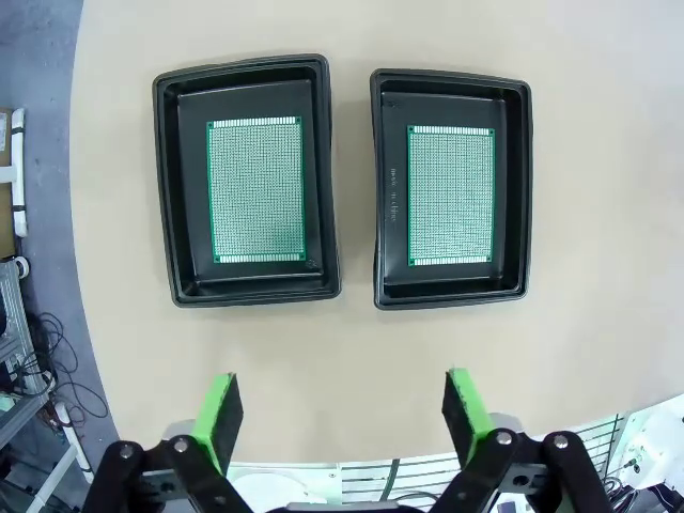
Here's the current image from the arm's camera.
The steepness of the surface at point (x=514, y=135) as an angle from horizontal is 86 degrees.
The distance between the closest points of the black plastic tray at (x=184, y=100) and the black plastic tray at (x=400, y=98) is 1 inch.
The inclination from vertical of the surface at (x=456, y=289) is 14 degrees.
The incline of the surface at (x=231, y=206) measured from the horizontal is 0 degrees.
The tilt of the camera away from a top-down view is 13 degrees.
